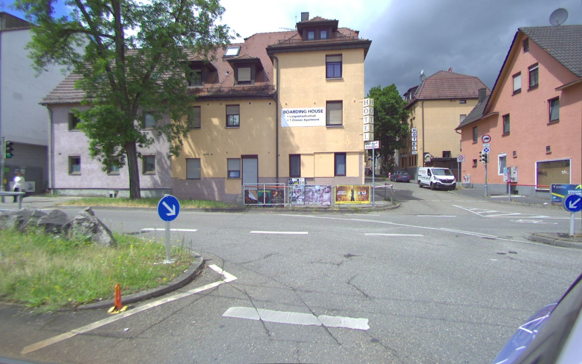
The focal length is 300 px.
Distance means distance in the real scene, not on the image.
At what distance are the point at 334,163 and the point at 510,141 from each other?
14.7 m

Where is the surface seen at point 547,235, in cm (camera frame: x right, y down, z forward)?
(613, 129, 708)

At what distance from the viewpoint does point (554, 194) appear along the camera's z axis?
15484 mm

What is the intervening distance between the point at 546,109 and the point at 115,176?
2670 cm

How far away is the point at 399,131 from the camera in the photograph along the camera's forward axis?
4055 cm

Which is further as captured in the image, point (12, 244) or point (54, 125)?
point (54, 125)

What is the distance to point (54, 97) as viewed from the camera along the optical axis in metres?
18.9

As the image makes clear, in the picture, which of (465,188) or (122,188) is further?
(465,188)

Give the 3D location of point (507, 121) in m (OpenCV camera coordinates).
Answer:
(16.52, -4.12, 22.54)

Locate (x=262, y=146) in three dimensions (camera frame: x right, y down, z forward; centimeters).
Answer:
(-141, -179, 1733)

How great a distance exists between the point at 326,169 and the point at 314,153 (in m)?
1.12

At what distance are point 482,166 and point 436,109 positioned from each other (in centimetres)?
1675

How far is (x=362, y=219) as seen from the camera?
34.1 ft

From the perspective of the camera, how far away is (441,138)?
4016 cm

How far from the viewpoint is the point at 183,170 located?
17.9m

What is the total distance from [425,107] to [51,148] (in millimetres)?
40317

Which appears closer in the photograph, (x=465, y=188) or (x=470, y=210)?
(x=470, y=210)

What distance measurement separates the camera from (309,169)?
56.0 feet

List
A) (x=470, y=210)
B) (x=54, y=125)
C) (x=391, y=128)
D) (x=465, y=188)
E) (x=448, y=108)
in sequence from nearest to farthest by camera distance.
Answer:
(x=470, y=210) < (x=54, y=125) < (x=465, y=188) < (x=448, y=108) < (x=391, y=128)

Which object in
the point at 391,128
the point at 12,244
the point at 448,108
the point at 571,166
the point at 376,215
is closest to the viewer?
the point at 12,244

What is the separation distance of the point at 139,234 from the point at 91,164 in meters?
14.3

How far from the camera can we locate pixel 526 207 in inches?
582

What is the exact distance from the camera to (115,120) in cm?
1339
